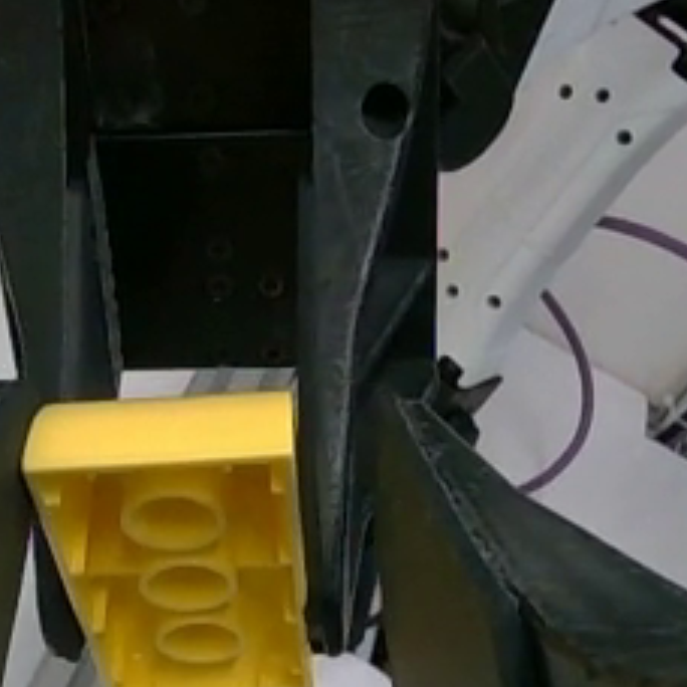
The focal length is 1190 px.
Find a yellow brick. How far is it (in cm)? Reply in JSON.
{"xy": [167, 498], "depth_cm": 14.9}
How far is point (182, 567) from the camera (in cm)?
15.7
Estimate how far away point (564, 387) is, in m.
0.930
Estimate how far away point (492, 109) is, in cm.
33.5
